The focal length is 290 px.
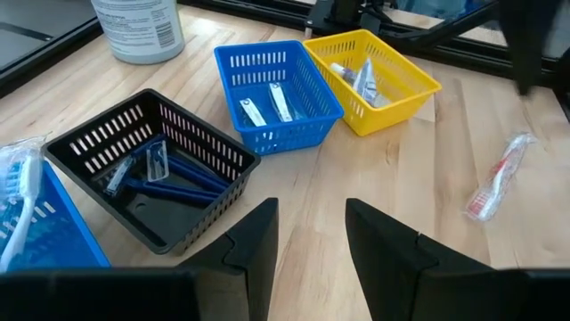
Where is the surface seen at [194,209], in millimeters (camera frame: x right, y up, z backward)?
(-88, -44, -274)

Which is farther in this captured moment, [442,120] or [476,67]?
[476,67]

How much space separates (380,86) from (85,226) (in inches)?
15.12

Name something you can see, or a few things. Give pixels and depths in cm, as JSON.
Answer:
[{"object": "black tray", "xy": [142, 178], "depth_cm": 28.6}, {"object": "blue tray", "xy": [277, 94], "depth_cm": 37.3}]

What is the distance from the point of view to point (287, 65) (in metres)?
0.396

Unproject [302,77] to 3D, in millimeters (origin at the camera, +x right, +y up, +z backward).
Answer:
(19, 111, -373)

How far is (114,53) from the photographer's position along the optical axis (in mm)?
413

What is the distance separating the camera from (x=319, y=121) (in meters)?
0.294

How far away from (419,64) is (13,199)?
0.536m

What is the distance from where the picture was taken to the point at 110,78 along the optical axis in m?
0.389

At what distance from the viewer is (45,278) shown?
0.113 ft

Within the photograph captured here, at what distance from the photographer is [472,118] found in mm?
403

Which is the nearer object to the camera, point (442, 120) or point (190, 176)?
point (190, 176)

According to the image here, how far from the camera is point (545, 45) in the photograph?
0.211 m

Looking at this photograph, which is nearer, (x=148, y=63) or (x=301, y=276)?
(x=301, y=276)

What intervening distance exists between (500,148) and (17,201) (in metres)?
0.497

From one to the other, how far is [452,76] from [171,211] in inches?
18.34

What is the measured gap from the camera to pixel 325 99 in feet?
1.060
